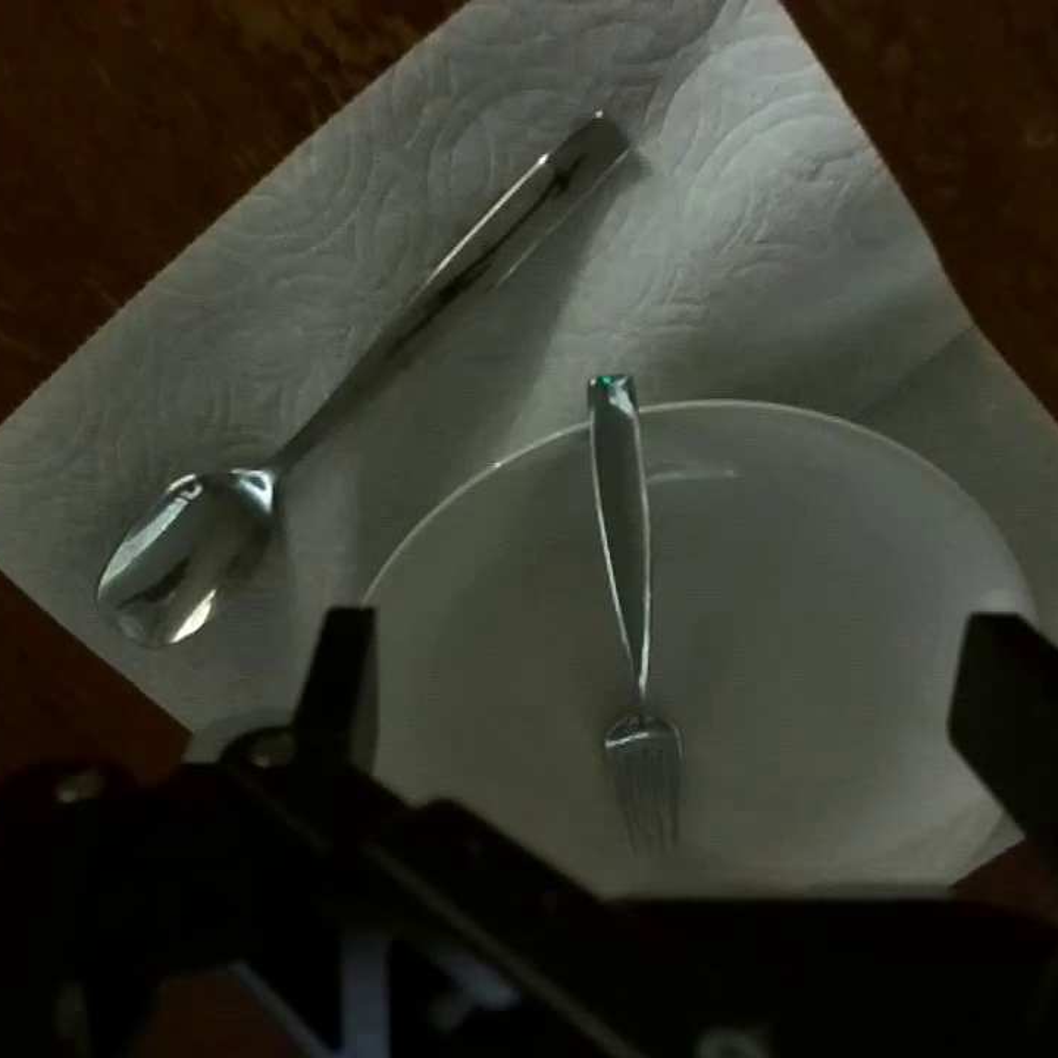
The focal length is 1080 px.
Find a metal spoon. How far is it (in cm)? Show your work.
Location: (187, 556)
Opposite edges: (120, 628), (587, 120)
Span in pixels = √((587 − 120)² + (628 − 120)²) = 690 px
True span ≈ 19.6 cm
Depth = focal length × true span / span in pixels = 1080 × 19.6 / 690 = 30.7 cm
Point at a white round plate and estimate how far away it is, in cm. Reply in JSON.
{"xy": [833, 556], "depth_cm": 32.1}
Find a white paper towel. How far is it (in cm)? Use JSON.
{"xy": [735, 281], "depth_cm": 28.4}
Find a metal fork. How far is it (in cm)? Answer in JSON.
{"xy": [644, 739], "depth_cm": 35.1}
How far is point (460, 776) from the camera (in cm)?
35.1
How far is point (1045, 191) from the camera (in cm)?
29.6
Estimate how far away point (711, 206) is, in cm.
28.3
